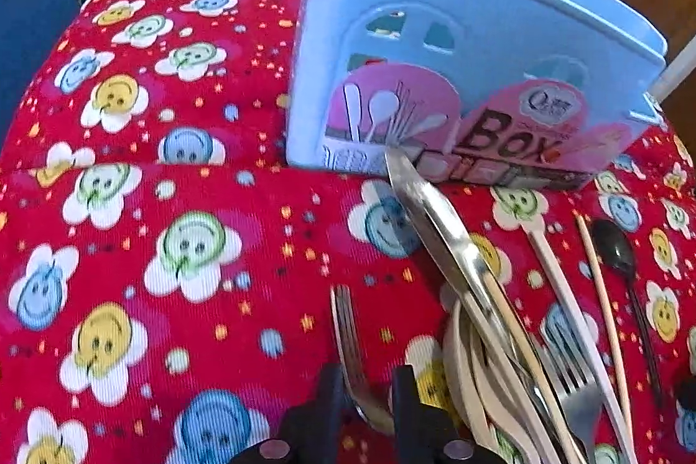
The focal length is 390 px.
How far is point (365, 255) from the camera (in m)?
0.16
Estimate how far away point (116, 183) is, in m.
0.14
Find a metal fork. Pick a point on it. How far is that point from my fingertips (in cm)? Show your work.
Where the fingertips would meet: at (370, 376), depth: about 13.1 cm
Metal fork: at (371, 410), depth: about 13.5 cm
Forward = object depth - fingertip depth = 13.5 - 13.1 = 0.4 cm
Right of the fingertips: about 0.0 cm
Down from the fingertips: about 1.4 cm
Total distance = sqrt(forward^2 + right^2 + down^2) = sqrt(0.4^2 + 0.0^2 + 1.4^2) = 1.5 cm
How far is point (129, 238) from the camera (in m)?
0.14
